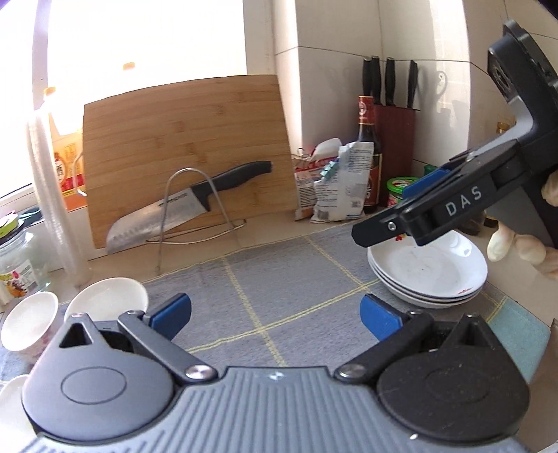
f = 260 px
How far does the camera sit from pixel (310, 193) (mm)? Tell me briefly.
Answer:
The camera's distance to pixel (310, 193) comes out to 502mm.
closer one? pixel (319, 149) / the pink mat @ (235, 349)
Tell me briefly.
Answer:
I don't see a pink mat.
At which pixel can you see a grey mat, and how far away, in mm?
Answer:
(279, 279), 360mm
How far is pixel (232, 127) to pixel (208, 324) (mm)? Answer in a sentence.
Answer:
The vector from pixel (232, 127) to pixel (208, 324) has a length of 302mm.
